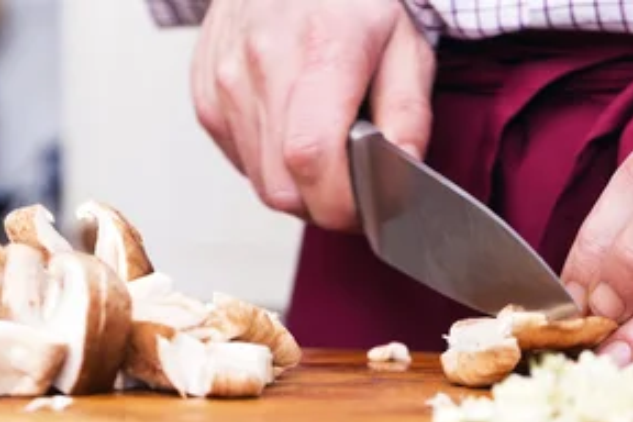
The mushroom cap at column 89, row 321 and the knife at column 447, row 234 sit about 17 cm from each other.
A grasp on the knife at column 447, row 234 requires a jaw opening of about 4 cm.
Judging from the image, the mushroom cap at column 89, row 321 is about 4 cm long.
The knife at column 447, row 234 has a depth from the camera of 104 cm.
